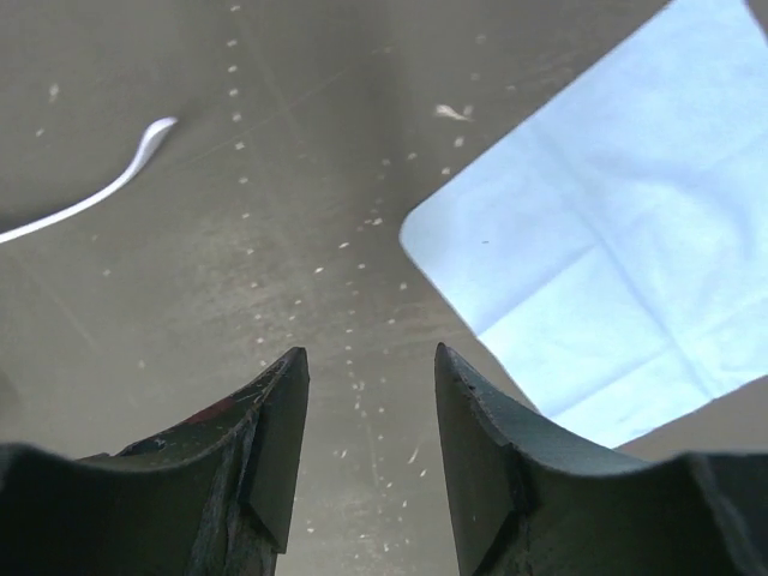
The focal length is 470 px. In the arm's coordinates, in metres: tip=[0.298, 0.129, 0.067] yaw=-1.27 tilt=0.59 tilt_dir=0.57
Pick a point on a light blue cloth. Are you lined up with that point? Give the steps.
Light blue cloth: at (595, 246)
Where the gripper would land: (396, 301)
Offset right in the image: about 0.078 m
Offset up in the image: about 0.027 m
Image right, in the arm's axes = (cos(yaw), sin(yaw)) = (cos(-1.27), sin(-1.27)) = (0.296, -0.955)
Image up, in the arm's axes = (-sin(yaw), cos(yaw)) = (0.955, 0.296)
Move = offset right * image right + offset up * image up = 0.078 * (0.296, -0.955) + 0.027 * (0.955, 0.296) = (0.049, -0.066) m
Goal = tip + move = (0.298, 0.129) + (0.049, -0.066) = (0.347, 0.063) m
Distance to move = sqrt(0.049^2 + (-0.066)^2) = 0.082 m
Lined up (within 0.02 m)? 0.082 >= 0.02, so no
